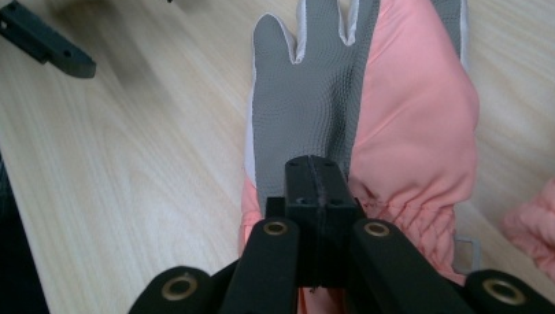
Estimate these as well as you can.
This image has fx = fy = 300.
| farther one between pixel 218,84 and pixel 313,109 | Pixel 218,84 |
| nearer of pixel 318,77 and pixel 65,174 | Pixel 318,77 |
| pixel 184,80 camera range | 8 inches |
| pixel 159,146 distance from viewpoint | 7 inches |
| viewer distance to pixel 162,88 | 8 inches |
